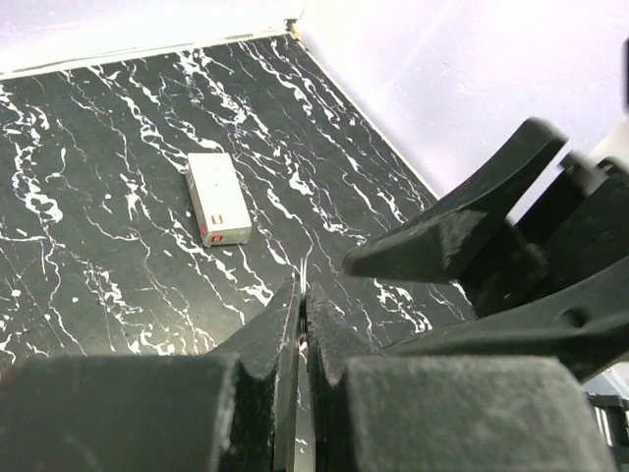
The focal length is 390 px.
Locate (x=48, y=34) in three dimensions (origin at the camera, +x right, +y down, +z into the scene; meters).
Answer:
(-0.326, -0.256, 0.479)

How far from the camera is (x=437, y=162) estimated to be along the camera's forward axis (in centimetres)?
71.7

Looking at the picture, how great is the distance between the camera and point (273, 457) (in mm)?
67

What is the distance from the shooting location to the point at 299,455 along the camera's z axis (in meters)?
0.388

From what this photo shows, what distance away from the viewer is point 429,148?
0.717m

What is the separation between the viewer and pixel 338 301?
49.9 centimetres

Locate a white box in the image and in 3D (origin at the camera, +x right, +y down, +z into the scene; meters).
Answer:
(218, 197), at (-0.105, -0.049, 0.457)

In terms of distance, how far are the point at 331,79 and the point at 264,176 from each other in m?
0.309

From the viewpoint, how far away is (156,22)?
57.1 cm

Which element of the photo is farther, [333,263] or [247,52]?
[247,52]

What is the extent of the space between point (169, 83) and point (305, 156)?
0.226 meters

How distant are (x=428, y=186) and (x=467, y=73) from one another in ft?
0.641

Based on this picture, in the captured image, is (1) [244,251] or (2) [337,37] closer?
(1) [244,251]

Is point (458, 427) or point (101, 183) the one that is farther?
point (101, 183)

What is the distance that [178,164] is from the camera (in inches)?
19.61

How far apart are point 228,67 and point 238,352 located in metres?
0.642

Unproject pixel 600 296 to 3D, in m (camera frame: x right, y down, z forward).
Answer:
(0.106, 0.021, 0.138)

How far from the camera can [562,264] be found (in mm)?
175
